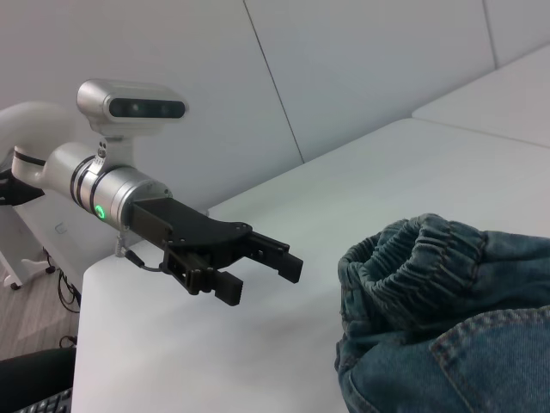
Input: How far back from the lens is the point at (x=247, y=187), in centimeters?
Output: 88.4
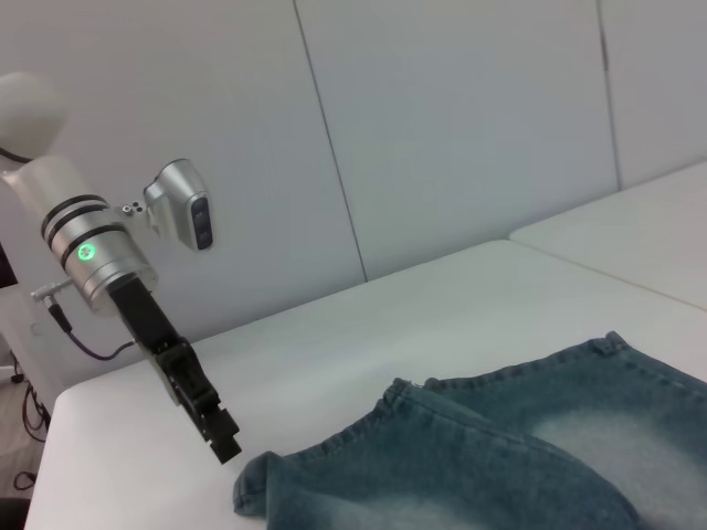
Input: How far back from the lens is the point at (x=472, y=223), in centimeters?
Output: 91.0
